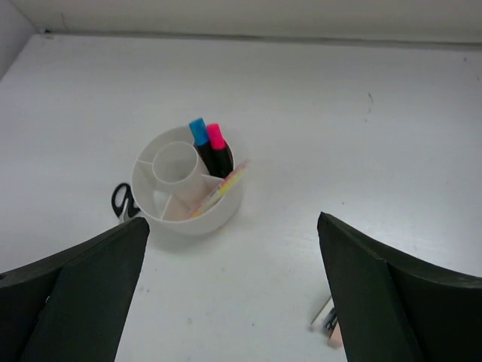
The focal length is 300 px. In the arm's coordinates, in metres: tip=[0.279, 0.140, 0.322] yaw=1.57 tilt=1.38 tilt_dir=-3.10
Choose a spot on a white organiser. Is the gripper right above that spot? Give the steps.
White organiser: at (188, 223)
Spot straight below the gripper: (277, 299)
Offset right in the picture: about -0.102 m
Offset up in the picture: about 0.082 m
Picture right, in the arm's axes = (cos(yaw), sin(yaw)) = (cos(1.57), sin(1.57)) = (0.001, 1.000)
Picture up, in the arm's axes = (-sin(yaw), cos(yaw)) = (-1.000, 0.001)
Move = offset right * picture right + offset up * picture up = -0.102 * (0.001, 1.000) + 0.082 * (-1.000, 0.001) = (-0.082, -0.102) m
Target = tip + move = (0.279, 0.140) + (-0.082, -0.102) = (0.197, 0.038) m
Length of the move = sqrt((-0.082)^2 + (-0.102)^2) = 0.131 m
Lined up (within 0.02 m)? 0.131 >= 0.02, so no
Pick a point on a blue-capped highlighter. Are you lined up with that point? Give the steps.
Blue-capped highlighter: at (198, 131)
Spot straight below the gripper: (277, 299)
Offset right in the picture: about -0.088 m
Offset up in the picture: about 0.204 m
Picture right, in the arm's axes = (cos(yaw), sin(yaw)) = (cos(1.57), sin(1.57)) = (0.001, 1.000)
Picture up, in the arm's axes = (-sin(yaw), cos(yaw)) = (-1.000, 0.001)
Move = offset right * picture right + offset up * picture up = -0.088 * (0.001, 1.000) + 0.204 * (-1.000, 0.001) = (-0.204, -0.088) m
Target = tip + move = (0.279, 0.140) + (-0.204, -0.088) = (0.075, 0.052) m
Length of the move = sqrt((-0.204)^2 + (-0.088)^2) = 0.222 m
Lined up (within 0.02 m)? 0.222 >= 0.02, so no
